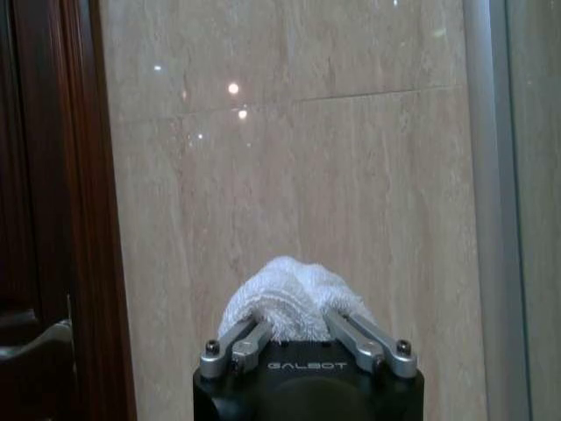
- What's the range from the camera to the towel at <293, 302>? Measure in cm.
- 15.7 cm
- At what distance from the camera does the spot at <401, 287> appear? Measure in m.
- 0.404 m
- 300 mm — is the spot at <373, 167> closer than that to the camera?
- no
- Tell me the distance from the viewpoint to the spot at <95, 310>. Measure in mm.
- 367 mm
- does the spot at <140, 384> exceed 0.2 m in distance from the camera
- yes
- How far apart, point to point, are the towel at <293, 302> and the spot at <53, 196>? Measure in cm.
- 50.3 cm
